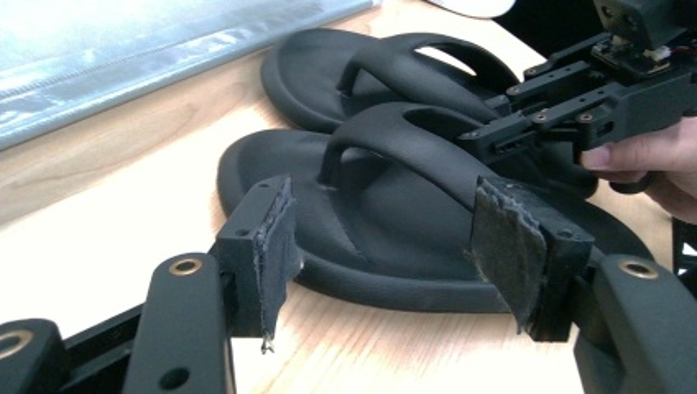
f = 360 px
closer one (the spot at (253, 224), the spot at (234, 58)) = the spot at (253, 224)
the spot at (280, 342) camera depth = 16.3 cm
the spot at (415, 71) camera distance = 22.4 cm
